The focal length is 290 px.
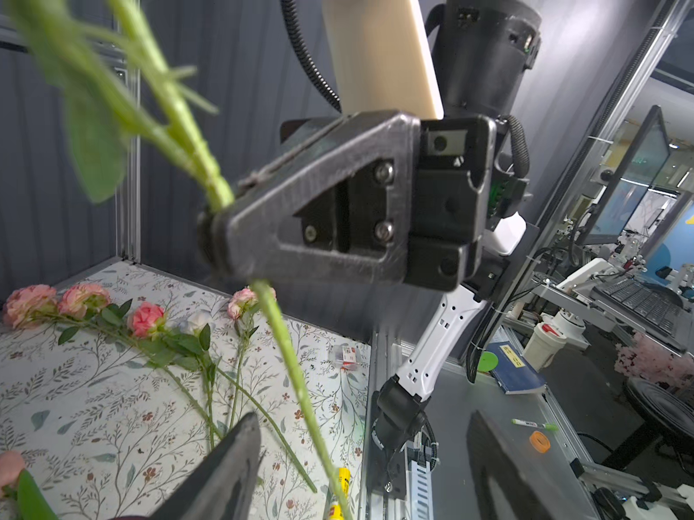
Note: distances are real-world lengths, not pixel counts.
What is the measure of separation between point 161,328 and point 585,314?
3.096 ft

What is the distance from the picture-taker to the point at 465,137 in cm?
11.8

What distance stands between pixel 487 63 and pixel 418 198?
9.9cm

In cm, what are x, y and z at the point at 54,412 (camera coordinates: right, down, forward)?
(-44.4, 21.8, 47.2)

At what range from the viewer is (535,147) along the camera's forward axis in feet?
2.045

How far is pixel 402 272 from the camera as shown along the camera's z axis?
0.433 feet

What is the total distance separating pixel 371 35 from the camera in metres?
0.124

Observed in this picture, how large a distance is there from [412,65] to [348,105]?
0.035m

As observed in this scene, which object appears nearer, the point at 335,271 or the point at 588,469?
the point at 335,271

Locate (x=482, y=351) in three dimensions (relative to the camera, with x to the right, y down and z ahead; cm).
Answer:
(38.5, 24.3, 80.3)

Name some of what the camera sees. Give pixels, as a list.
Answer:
- stem (302,396)

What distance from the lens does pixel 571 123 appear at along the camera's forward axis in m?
0.597

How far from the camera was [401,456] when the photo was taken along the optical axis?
541 millimetres

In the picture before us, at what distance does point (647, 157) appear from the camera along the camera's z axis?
505 mm

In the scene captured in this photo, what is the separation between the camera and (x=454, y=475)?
554 mm

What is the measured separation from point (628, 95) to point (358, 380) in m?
0.796

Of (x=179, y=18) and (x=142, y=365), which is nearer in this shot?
(x=142, y=365)

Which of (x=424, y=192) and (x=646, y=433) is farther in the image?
(x=646, y=433)
